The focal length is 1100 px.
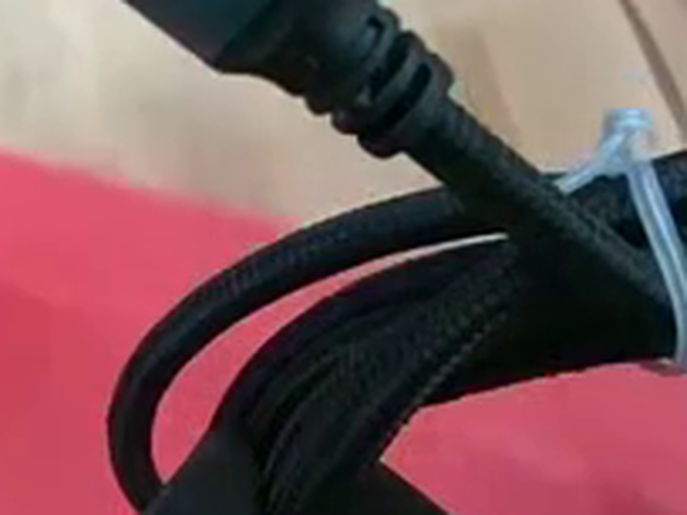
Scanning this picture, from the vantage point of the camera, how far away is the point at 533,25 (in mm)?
281

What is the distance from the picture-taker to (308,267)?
0.334 ft

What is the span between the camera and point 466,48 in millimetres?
282

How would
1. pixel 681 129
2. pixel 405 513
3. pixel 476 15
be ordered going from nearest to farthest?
pixel 405 513 → pixel 681 129 → pixel 476 15

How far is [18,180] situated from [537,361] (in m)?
0.21

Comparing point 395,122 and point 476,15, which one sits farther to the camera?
point 476,15

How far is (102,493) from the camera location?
0.25 metres

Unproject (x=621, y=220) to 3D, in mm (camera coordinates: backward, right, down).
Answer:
(-97, 23, -3)

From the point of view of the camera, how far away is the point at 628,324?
0.10 metres

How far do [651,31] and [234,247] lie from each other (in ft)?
0.36

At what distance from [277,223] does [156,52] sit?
69 mm

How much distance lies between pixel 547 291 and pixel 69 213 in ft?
0.69

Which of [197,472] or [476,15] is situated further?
[476,15]

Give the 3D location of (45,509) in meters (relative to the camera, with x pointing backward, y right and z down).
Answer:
(-0.250, -0.070, 0.059)

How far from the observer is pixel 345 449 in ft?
0.30

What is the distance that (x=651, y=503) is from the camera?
0.23 m

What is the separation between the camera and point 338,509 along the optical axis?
0.282 ft

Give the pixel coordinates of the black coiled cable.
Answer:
(651, 361)
